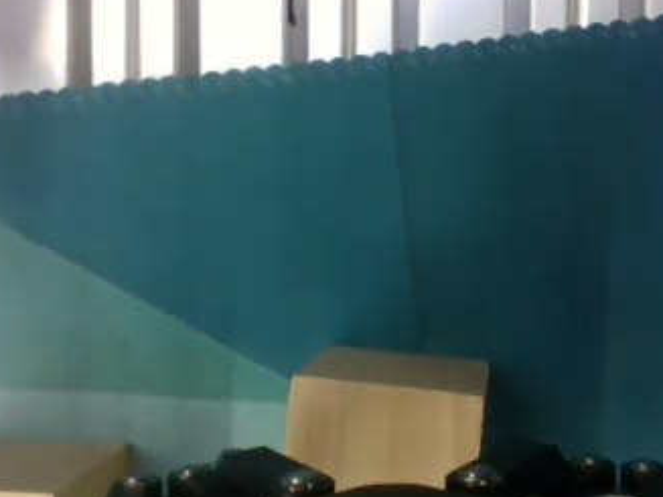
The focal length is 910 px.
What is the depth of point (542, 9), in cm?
32.4
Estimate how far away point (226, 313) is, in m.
0.33
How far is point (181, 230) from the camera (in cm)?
33.2
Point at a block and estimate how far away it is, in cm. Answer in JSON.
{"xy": [388, 408], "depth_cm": 26.8}
